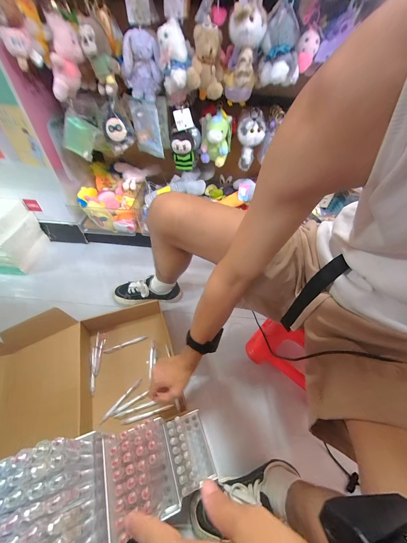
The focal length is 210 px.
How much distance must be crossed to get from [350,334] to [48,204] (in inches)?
42.41

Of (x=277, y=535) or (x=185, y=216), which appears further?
(x=185, y=216)

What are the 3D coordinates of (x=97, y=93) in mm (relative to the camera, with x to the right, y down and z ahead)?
(-333, -559, 675)

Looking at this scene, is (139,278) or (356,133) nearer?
(356,133)

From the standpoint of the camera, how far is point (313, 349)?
1.364ft

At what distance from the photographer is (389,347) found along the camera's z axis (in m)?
0.320

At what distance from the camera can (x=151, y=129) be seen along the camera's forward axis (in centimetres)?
69.7

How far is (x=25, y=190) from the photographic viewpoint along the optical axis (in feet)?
2.689

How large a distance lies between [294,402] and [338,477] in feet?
0.582

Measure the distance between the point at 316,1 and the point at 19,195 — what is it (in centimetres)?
106.7

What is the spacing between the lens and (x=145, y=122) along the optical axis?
681 millimetres

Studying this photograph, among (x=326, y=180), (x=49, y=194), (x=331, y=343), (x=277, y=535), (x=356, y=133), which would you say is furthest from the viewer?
(x=49, y=194)

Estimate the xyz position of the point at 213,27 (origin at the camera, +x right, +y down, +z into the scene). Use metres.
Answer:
(0.027, -0.630, 0.555)

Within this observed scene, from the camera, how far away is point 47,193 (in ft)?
2.725

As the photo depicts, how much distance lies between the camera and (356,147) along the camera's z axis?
183 millimetres

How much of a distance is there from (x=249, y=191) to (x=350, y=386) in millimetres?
697

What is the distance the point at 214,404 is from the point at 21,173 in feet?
3.371

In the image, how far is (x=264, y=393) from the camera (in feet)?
2.259

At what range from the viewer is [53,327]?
0.684 metres

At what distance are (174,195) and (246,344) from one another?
1.854ft

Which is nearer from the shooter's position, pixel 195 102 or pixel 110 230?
pixel 195 102

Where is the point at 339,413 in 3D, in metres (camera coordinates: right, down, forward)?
(0.201, 0.209, 0.318)

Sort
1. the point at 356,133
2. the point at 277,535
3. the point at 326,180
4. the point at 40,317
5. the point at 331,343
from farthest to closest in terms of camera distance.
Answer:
the point at 40,317, the point at 331,343, the point at 326,180, the point at 356,133, the point at 277,535
